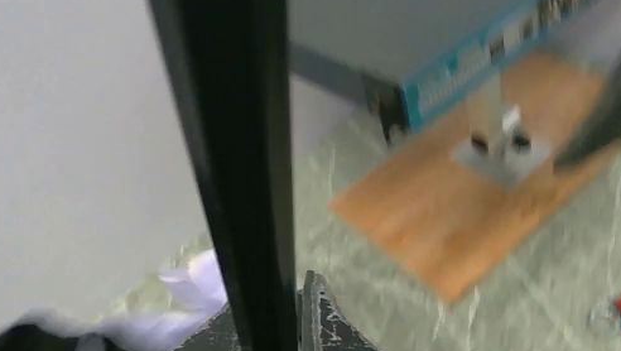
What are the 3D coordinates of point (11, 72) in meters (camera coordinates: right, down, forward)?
(-0.280, -0.096, 0.519)

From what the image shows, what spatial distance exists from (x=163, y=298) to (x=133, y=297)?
0.148 ft

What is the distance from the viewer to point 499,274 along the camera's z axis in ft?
2.07

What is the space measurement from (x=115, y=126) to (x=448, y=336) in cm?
43.8

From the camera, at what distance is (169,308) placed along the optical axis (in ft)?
2.26

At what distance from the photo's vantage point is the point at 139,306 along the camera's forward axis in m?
0.70

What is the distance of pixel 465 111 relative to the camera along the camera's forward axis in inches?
32.37

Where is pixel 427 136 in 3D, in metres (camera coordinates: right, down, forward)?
(0.171, -0.055, 0.801)

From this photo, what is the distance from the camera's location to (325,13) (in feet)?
1.62

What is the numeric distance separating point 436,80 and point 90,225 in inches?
17.67

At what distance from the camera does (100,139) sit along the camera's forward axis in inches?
24.00

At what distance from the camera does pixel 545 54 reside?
88.6 centimetres

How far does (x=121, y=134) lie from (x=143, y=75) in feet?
0.23

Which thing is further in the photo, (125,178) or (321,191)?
(321,191)

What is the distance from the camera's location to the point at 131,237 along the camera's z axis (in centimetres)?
69.6

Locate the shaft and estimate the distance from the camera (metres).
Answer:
(230, 126), 0.045 metres

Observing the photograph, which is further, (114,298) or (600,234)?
(114,298)

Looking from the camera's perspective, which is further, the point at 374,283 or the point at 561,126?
the point at 561,126
